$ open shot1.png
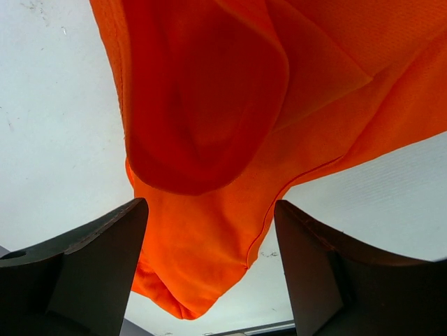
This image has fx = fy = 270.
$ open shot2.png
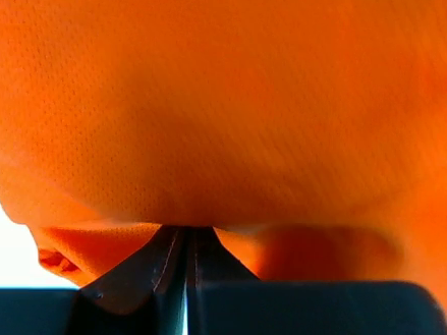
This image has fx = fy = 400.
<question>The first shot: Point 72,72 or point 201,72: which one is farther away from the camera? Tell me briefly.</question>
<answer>Point 72,72, it's more distant.</answer>
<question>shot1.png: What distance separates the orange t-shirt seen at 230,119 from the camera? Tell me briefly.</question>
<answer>Its depth is about 14.6 cm.</answer>
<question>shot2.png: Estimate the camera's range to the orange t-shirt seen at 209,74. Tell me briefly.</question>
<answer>Approximately 10.4 cm.</answer>
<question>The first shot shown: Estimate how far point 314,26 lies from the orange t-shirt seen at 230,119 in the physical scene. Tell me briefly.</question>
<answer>Looks like 5.8 cm.</answer>
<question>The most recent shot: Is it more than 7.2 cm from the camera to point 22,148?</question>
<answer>yes</answer>
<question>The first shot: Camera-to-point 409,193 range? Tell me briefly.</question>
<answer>The depth is 21.0 cm.</answer>
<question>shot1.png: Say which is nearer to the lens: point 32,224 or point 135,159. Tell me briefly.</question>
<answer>The closer one is point 135,159.</answer>
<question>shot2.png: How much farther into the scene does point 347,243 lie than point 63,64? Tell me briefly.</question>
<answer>Just about 3.2 cm.</answer>
